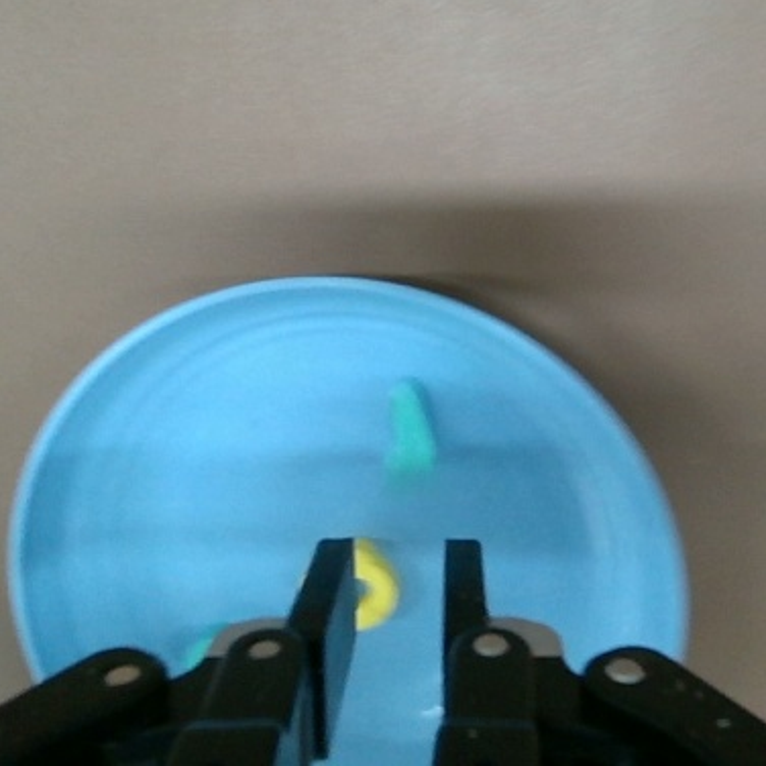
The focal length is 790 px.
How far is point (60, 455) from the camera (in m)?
0.24
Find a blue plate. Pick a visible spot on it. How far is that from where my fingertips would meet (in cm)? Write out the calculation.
Where the fingertips would meet: at (396, 584), depth ~ 16.4 cm
Blue plate: at (221, 445), depth ~ 24.5 cm
Forward = object depth - fingertip depth = 24.5 - 16.4 = 8.1 cm
Right of the fingertips ~ -6.0 cm
Down from the fingertips ~ -1.3 cm
Straight-line distance = sqrt(forward**2 + right**2 + down**2) = sqrt(8.1**2 + (-6.0)**2 + (-1.3)**2) = 10.2 cm
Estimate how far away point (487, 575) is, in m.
0.25
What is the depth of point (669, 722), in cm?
9.8
